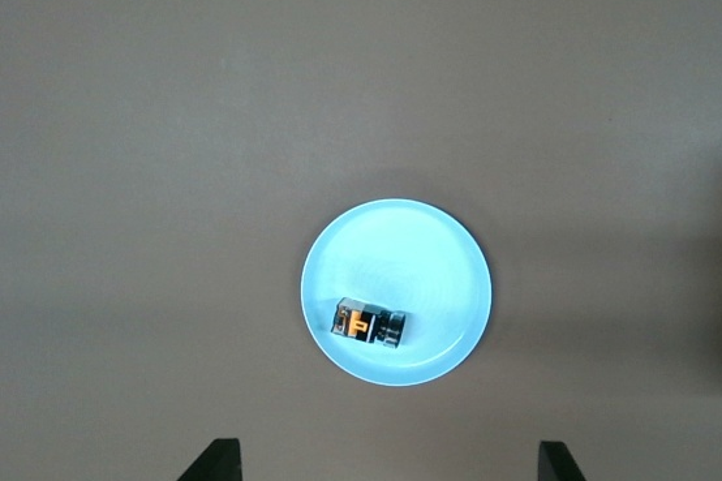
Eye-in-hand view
Vertical direction from the gripper's centerline to the blue dish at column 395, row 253 in wrist view ... up
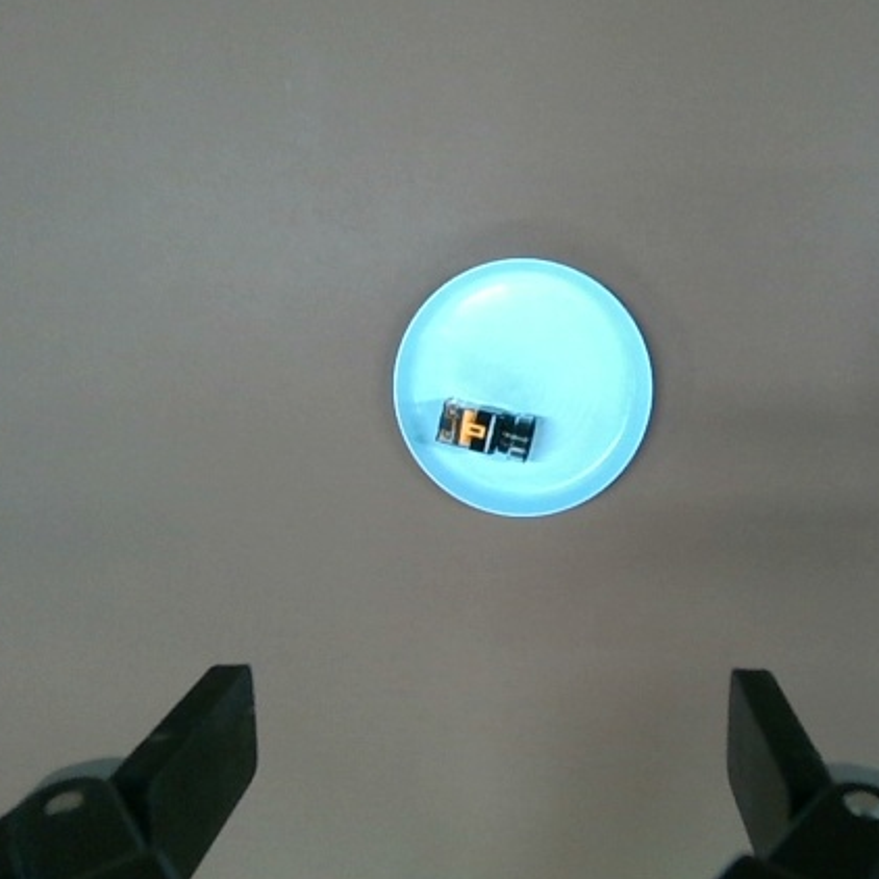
Vertical direction from the gripper's centerline to the blue dish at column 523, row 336 in wrist view ... up
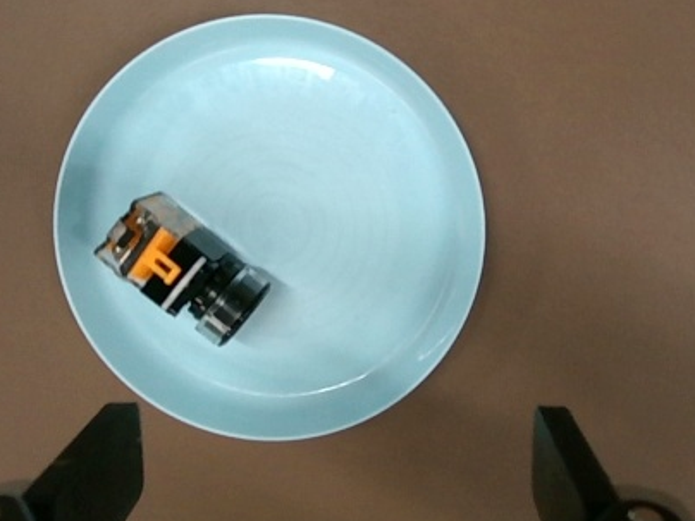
Vertical direction from the gripper's centerline to the white plate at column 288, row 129 in wrist view ... up
